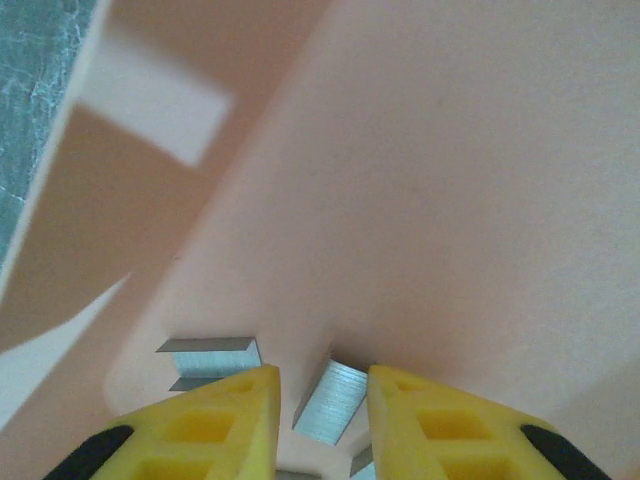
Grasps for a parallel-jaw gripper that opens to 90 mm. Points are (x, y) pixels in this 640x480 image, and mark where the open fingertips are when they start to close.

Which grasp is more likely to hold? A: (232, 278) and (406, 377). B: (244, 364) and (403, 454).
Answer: B

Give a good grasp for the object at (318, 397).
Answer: [[271, 364], [398, 425]]

